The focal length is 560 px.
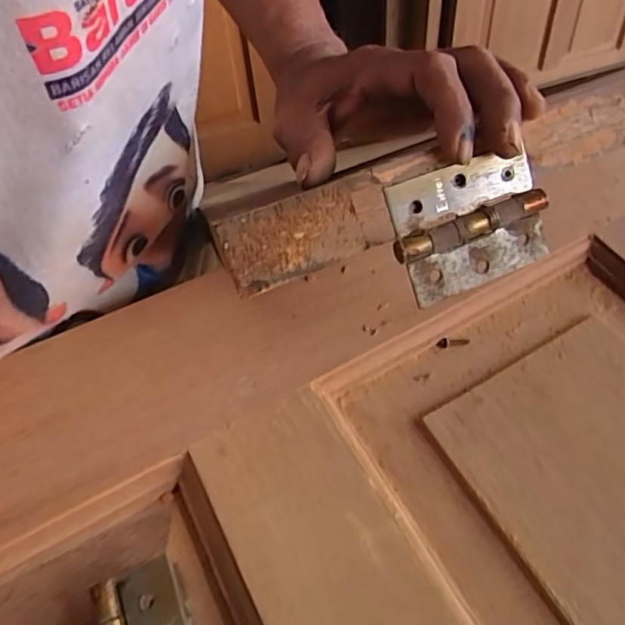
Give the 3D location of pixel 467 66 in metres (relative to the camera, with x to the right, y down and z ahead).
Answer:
(0.073, -0.117, 0.247)

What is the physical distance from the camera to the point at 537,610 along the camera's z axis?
0.26 metres

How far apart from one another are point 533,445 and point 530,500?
0.03 metres

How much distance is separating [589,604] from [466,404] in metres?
0.10

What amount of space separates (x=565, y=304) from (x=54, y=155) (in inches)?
11.69

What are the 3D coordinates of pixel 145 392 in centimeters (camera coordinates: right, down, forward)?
(-8.7, 3.9, 30.4)

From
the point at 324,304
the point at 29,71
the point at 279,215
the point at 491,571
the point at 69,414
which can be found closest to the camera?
the point at 29,71

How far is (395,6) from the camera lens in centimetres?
143.0

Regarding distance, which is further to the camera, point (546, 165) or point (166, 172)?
point (166, 172)

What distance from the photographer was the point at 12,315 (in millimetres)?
261

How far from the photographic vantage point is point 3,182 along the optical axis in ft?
0.71

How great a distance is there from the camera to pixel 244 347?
31.7 cm

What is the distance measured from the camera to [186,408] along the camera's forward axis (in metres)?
0.30

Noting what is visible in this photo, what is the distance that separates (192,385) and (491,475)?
0.16 meters

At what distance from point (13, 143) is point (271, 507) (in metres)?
0.19

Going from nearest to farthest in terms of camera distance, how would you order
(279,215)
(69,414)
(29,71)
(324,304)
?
1. (29,71)
2. (279,215)
3. (69,414)
4. (324,304)

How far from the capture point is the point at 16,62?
17.5 centimetres

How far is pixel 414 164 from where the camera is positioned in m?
0.25

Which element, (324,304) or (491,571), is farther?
(324,304)

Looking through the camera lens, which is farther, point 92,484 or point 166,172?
point 166,172

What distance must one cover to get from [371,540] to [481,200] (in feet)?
0.54

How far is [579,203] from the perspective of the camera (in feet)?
1.27

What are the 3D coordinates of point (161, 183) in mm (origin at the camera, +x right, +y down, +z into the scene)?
(-85, -74, 313)
